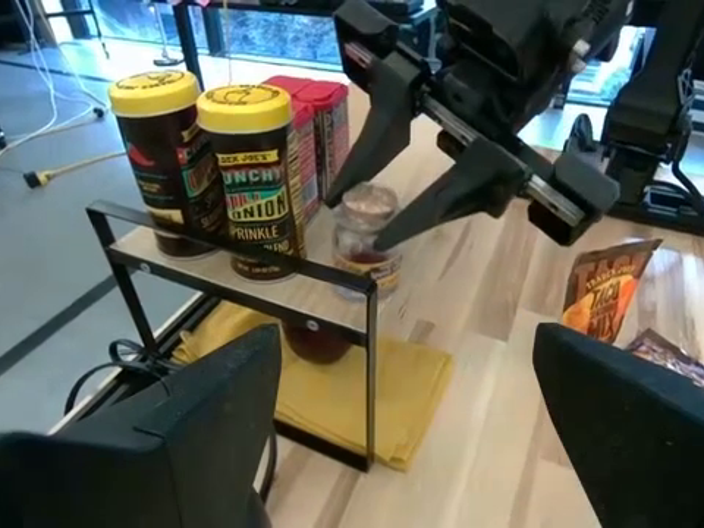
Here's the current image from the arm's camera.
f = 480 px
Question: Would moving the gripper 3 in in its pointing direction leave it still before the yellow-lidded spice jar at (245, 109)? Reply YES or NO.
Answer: YES

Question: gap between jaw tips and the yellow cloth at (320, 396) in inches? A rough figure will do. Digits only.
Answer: 12

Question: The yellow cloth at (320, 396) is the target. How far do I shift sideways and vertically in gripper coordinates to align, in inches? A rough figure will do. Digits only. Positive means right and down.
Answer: -2, 7

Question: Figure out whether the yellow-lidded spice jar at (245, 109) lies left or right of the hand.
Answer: left

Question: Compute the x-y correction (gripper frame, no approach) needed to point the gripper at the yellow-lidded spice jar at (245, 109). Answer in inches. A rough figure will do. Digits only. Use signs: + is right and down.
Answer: -3, -2

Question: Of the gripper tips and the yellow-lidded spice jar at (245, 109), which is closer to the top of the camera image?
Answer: the yellow-lidded spice jar at (245, 109)

